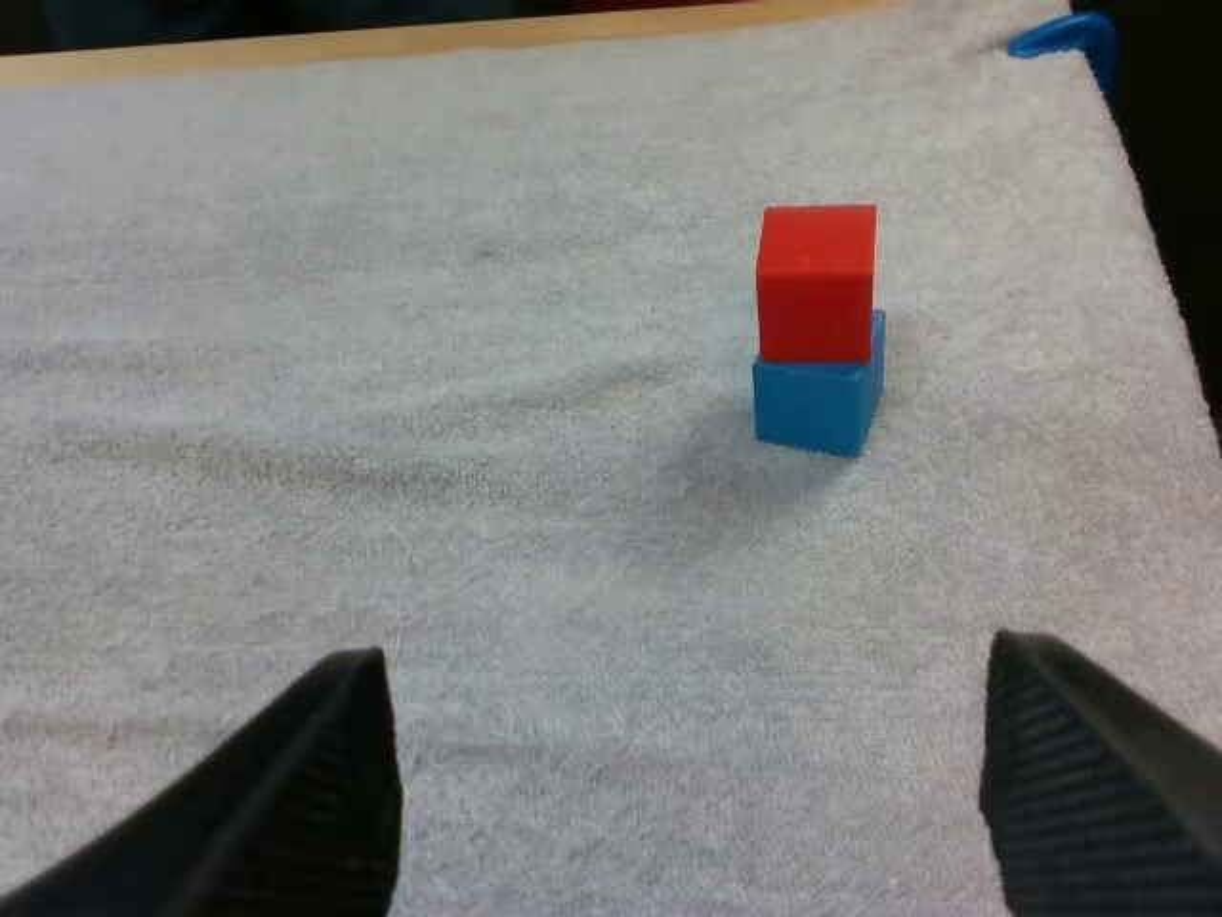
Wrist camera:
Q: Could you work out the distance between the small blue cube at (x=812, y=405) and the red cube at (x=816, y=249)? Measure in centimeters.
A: 5.8 cm.
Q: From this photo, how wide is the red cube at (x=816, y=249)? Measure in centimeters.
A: 3.8 cm.
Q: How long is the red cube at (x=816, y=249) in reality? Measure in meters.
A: 0.054 m.
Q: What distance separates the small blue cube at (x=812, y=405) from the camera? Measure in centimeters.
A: 42.3 cm.
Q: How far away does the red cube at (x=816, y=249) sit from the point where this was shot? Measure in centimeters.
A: 39.8 cm.
